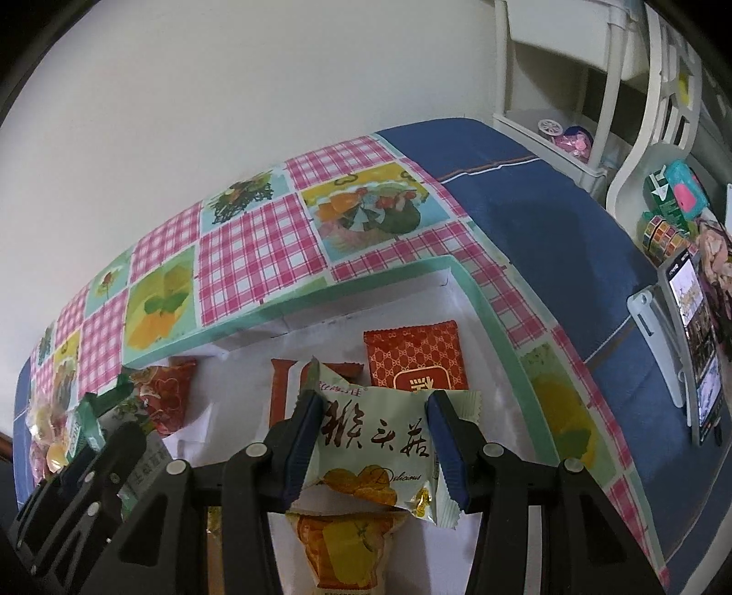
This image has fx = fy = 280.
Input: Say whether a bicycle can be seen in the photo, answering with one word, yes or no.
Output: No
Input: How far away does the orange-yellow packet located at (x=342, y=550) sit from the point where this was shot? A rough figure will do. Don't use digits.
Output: Four inches
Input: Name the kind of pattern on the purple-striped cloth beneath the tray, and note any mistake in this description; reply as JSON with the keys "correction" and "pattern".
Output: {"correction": "The cloth isn't purple-striped; it has pink and white checks with fruit pictures.", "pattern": "checks and fruit pictures"}
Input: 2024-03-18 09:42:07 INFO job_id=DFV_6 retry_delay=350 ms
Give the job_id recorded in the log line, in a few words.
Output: DFV_6
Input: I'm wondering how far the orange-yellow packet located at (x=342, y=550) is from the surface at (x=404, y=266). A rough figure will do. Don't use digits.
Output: Seven inches
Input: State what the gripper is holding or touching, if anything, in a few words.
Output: A pale packet with dark lettering
